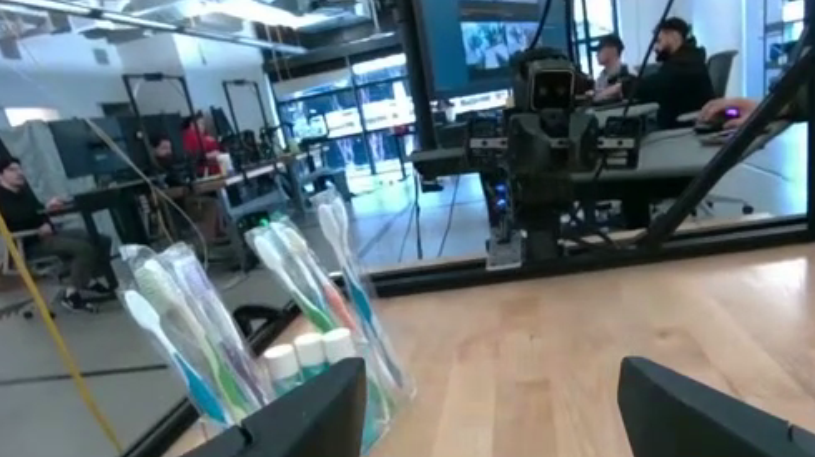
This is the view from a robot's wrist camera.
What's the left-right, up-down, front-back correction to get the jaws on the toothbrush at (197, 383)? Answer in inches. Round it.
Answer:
left 6, down 5, forward 8
